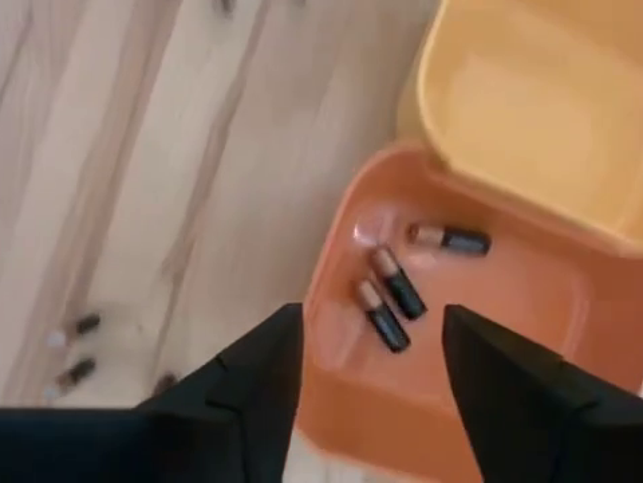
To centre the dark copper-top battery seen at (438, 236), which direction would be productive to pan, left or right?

Right

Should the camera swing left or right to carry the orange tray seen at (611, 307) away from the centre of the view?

Left

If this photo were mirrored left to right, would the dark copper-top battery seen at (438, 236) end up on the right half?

No

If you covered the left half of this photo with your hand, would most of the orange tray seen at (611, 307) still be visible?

Yes

